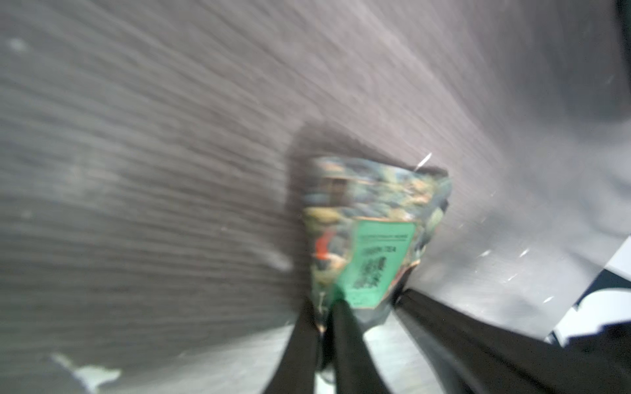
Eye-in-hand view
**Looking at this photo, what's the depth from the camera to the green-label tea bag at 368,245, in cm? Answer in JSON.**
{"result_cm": 7.7}

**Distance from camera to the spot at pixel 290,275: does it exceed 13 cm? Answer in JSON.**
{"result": false}

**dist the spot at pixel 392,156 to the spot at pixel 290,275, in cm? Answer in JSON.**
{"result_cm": 5.4}

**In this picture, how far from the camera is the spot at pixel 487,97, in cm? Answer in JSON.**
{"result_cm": 8.8}

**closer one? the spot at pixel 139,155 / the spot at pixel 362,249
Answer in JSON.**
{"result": "spot at pixel 139,155"}

